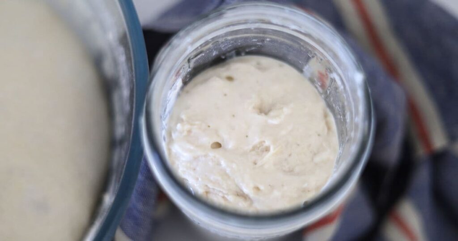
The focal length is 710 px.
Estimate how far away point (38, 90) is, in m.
0.363
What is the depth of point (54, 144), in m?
0.354
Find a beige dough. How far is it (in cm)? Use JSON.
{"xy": [252, 135], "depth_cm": 32.7}
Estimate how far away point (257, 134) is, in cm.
32.7
